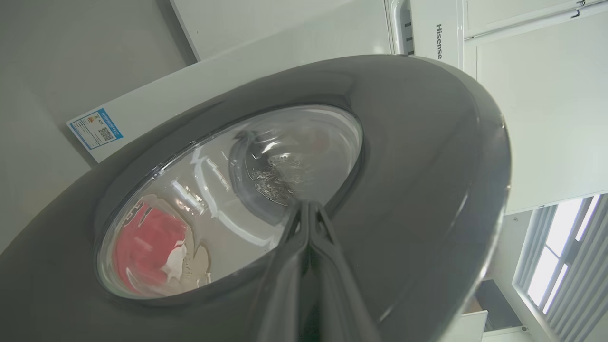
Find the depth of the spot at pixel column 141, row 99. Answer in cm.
39.6 cm
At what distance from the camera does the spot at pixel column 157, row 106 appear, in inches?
15.8 in
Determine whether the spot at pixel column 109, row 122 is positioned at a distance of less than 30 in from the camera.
yes
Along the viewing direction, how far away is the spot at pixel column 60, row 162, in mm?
440 mm
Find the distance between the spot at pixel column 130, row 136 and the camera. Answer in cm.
42.0 cm
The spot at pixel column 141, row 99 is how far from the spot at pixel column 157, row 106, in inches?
1.1 in
